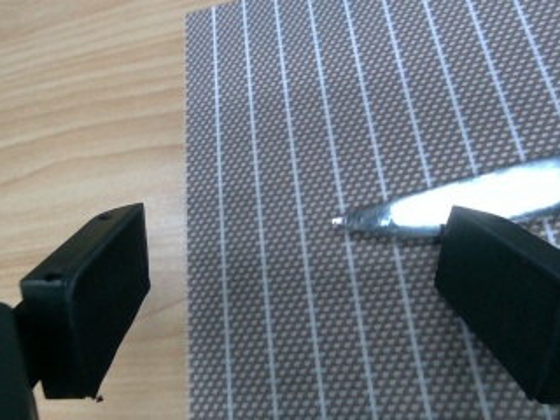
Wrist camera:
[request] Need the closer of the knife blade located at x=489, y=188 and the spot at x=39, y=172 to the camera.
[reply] knife blade located at x=489, y=188
